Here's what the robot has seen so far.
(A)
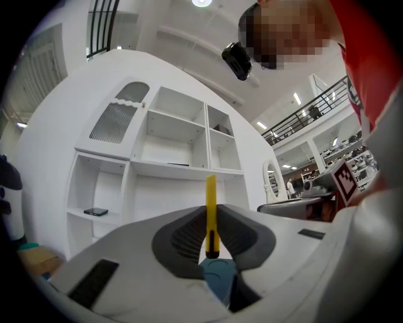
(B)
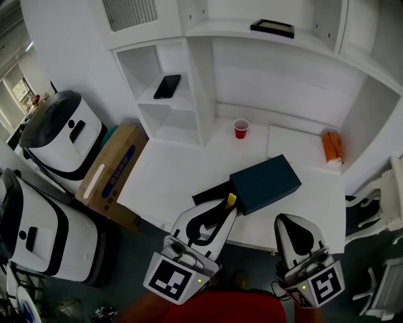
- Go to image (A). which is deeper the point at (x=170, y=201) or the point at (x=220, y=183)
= point at (x=220, y=183)
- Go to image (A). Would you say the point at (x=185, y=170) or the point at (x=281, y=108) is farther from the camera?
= point at (x=281, y=108)
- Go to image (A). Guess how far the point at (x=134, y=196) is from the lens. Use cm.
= 44.1
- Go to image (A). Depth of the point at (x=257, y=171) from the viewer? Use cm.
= 118.6
